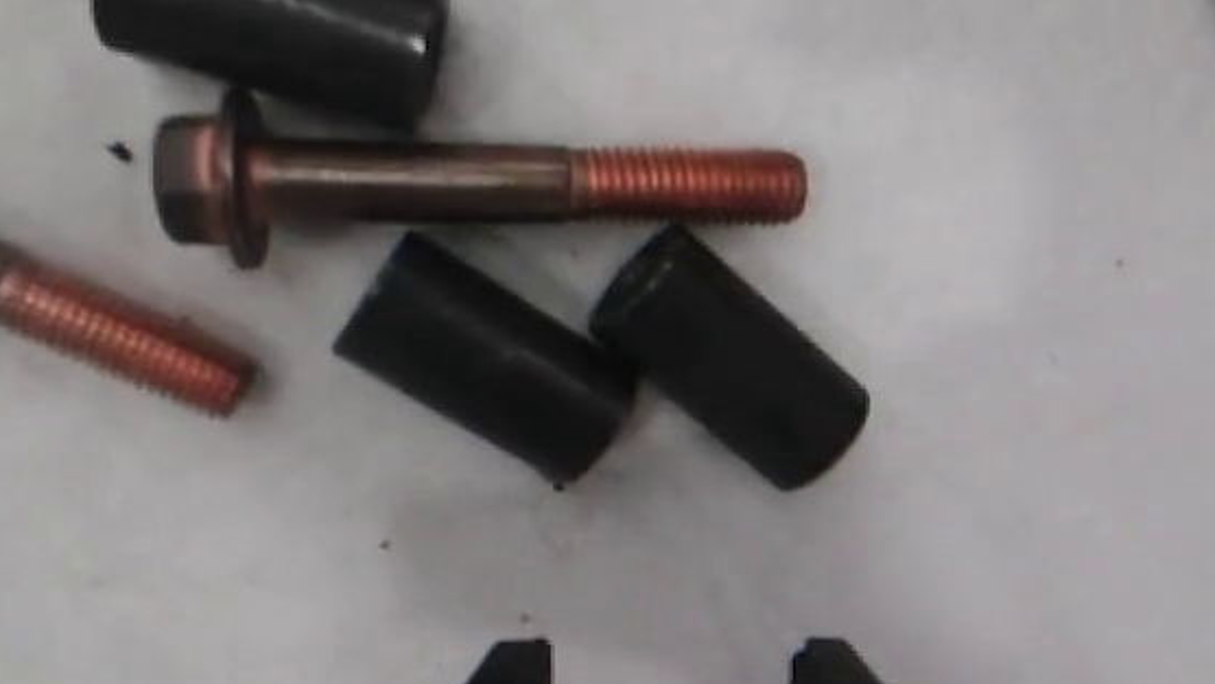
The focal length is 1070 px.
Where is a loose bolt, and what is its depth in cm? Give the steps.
Pixel: (475, 175)
Edge pixels: (156, 195), (714, 148)
Span in the image = sqrt((714 - 156)**2 + (195 - 148)**2) = 560 px
Actual span ~ 6.5 cm
Depth = focal length * actual span / span in the image = 1070 * 6.5 / 560 = 12.4 cm
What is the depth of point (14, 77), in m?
0.127
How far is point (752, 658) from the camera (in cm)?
16.8
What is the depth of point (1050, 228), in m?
0.148
